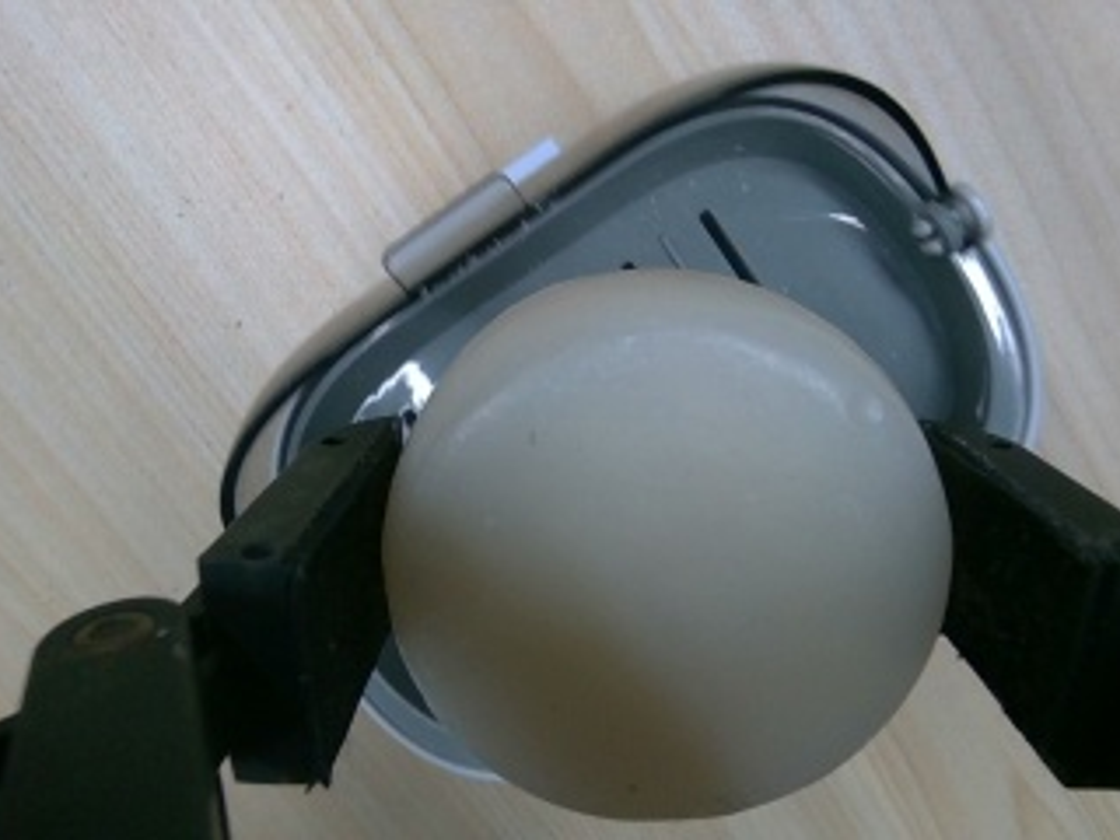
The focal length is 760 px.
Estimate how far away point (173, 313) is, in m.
0.166
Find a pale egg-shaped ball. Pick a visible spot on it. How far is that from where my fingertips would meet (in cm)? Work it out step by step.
Where the fingertips would meet: at (650, 463), depth ≈ 11.2 cm
Pale egg-shaped ball: at (663, 540), depth ≈ 7.7 cm
Ahead = object depth - fingertip depth = 7.7 - 11.2 = -3.5 cm
Right of the fingertips ≈ -0.1 cm
Down from the fingertips ≈ 0.6 cm
Total distance = sqrt(ahead^2 + right^2 + down^2) = sqrt((-3.5)^2 + (-0.1)^2 + 0.6^2) = 3.6 cm
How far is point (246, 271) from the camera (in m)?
0.164
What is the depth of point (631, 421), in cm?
7.5
